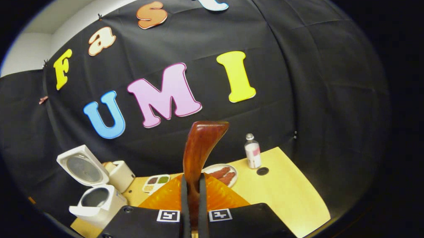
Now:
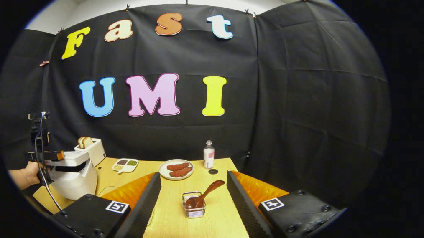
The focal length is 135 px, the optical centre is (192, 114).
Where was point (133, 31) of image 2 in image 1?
[116, 36]
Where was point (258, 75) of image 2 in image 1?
[276, 40]
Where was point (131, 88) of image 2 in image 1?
[136, 96]
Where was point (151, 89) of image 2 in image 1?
[159, 90]
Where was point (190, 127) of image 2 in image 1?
[220, 121]
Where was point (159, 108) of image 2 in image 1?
[175, 110]
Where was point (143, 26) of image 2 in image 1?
[123, 26]
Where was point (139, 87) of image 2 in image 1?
[145, 91]
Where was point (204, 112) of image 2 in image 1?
[231, 99]
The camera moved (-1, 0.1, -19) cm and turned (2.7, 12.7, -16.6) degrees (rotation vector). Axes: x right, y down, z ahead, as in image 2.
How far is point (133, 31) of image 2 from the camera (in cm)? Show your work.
In image 1: (116, 36)
Lens distortion: too large to triangulate
Depth ≈ 73.9 cm
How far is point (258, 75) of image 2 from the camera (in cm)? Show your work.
In image 1: (276, 40)
Lens distortion: too large to triangulate
Depth ≈ 93.0 cm
